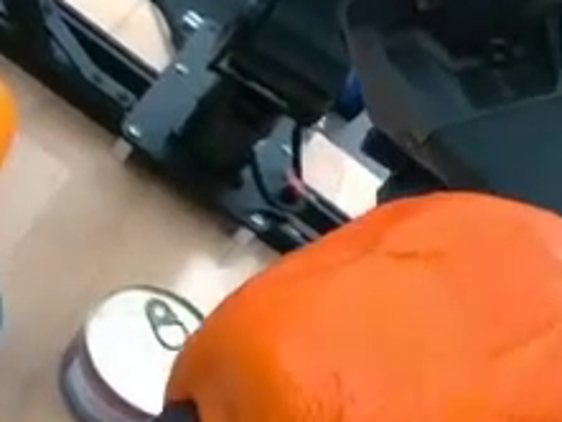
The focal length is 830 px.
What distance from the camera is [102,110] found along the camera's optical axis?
614 mm

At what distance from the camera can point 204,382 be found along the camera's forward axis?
9.9 centimetres

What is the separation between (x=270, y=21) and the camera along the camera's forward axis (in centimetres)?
55.7

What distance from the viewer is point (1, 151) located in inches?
18.93

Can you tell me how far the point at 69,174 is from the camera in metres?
0.572

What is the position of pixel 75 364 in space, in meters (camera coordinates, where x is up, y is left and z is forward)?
(-0.082, 0.108, 0.443)

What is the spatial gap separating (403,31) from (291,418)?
12.4 cm

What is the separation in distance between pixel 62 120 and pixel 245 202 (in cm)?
14.0

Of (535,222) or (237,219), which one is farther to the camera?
(237,219)

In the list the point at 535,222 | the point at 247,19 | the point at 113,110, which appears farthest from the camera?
the point at 113,110

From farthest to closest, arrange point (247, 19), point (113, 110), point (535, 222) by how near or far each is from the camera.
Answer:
point (113, 110) → point (247, 19) → point (535, 222)

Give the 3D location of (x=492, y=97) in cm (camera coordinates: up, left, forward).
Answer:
(2.5, -4.8, 18.6)

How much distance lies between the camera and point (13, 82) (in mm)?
597

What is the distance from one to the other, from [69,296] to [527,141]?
384 millimetres

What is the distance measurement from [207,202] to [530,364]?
53.8 cm

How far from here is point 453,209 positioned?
10.6 cm

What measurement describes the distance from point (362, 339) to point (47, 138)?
1.702 ft

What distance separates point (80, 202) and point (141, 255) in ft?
0.171

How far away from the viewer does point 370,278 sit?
0.322 feet

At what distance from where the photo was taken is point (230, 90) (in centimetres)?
60.0

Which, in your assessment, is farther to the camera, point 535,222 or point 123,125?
point 123,125

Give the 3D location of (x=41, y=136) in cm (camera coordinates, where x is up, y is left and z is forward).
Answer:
(4.9, 15.8, 58.1)
